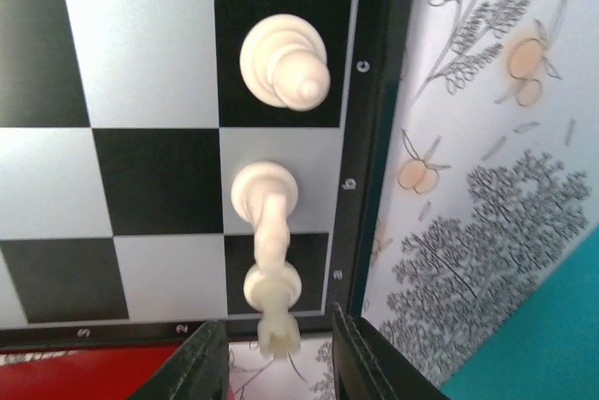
Question: What distance is the board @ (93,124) from the camera at (m)? Answer in JSON.
Answer: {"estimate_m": 0.091}

Question: State the lateral offset of the board with respect to the gripper tips. Give it in m. Answer in JSON. Count right as positive.
Answer: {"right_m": -0.049}

Question: Which way in the onboard image, up or down, gets the tool pointing at the board? Answer in JSON.
Answer: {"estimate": "up"}

